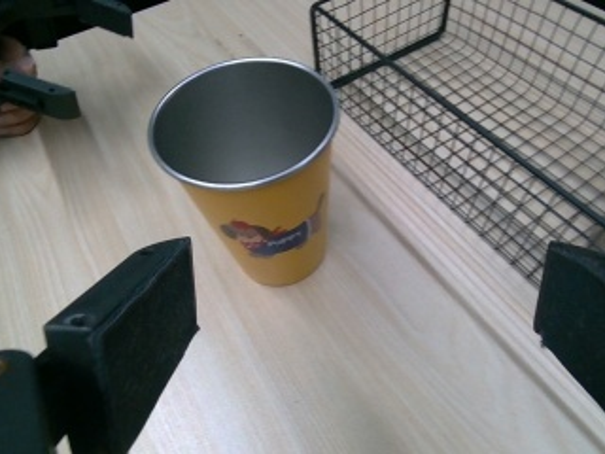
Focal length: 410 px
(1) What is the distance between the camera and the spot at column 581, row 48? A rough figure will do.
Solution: 36 cm
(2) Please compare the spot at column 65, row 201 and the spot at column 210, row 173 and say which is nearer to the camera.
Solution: the spot at column 210, row 173
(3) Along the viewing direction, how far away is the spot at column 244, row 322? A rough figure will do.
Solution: 25 cm
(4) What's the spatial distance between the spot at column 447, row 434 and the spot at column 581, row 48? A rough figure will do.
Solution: 37 cm
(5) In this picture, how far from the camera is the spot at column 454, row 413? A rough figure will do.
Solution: 21 cm
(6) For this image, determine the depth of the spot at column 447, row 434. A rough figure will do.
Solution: 20 cm
